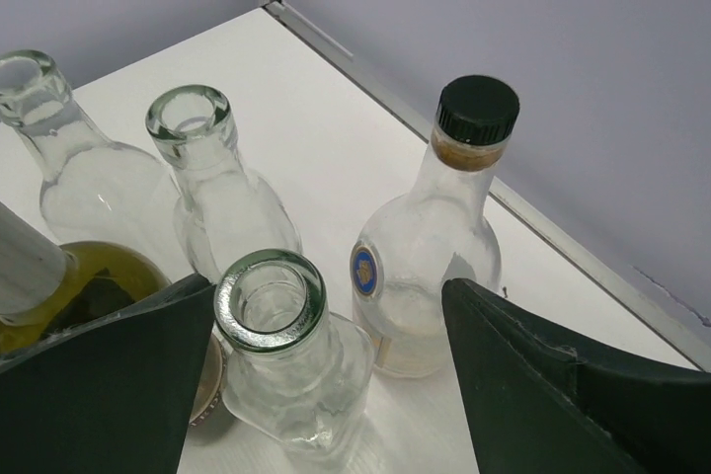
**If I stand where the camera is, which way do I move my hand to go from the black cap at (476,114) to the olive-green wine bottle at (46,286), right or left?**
left

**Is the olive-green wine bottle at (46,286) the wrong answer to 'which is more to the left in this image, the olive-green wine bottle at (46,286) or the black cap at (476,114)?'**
no

